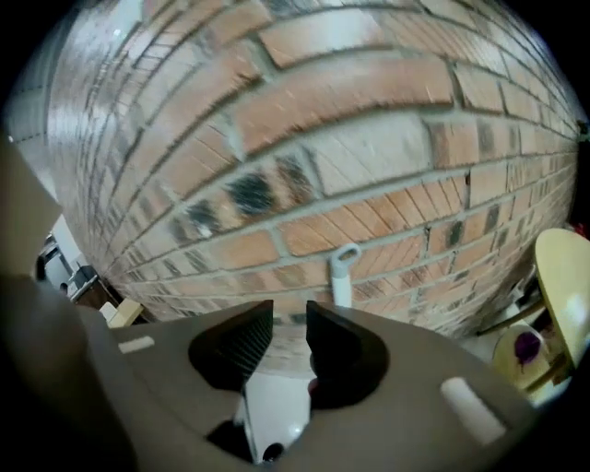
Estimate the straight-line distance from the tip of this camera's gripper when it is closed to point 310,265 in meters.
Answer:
0.079

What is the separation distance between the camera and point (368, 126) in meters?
0.094

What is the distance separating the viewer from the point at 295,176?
126mm

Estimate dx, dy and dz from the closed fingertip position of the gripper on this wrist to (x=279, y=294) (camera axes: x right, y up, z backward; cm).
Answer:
(-1.9, -4.8, -11.4)

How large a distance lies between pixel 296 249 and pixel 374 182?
114mm

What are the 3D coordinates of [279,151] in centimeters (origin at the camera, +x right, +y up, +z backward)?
(-1.4, 7.5, -11.5)

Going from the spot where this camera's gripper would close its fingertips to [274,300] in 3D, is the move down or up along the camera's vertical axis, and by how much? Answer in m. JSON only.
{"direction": "down", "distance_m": 0.064}

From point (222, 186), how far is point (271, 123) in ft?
0.269

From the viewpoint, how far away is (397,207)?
5.01 inches

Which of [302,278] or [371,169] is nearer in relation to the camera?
[371,169]

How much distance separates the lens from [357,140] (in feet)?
0.336

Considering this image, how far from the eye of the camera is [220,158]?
0.402 ft

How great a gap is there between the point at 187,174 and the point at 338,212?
0.179 metres

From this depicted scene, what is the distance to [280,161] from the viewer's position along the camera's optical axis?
0.120 metres

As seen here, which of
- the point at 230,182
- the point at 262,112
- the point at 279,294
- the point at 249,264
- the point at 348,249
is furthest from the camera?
the point at 279,294

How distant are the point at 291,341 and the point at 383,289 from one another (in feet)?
0.935

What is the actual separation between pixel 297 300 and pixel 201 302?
25.5 centimetres

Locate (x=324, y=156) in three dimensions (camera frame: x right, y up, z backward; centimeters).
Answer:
(2.7, 6.9, -11.3)

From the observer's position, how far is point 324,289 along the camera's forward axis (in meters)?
0.201

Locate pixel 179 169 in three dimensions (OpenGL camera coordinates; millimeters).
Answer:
(-140, 79, -131)

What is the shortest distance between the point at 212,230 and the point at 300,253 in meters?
0.120

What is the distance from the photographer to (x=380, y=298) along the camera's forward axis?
200mm

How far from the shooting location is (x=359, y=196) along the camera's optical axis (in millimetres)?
128

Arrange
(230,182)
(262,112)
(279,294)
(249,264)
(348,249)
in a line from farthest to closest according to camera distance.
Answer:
1. (279,294)
2. (249,264)
3. (348,249)
4. (230,182)
5. (262,112)

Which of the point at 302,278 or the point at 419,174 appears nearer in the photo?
the point at 419,174

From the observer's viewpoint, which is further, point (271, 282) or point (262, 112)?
point (271, 282)

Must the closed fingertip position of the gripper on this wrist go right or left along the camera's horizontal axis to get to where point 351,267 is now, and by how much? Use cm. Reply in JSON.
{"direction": "right", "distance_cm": 8.2}
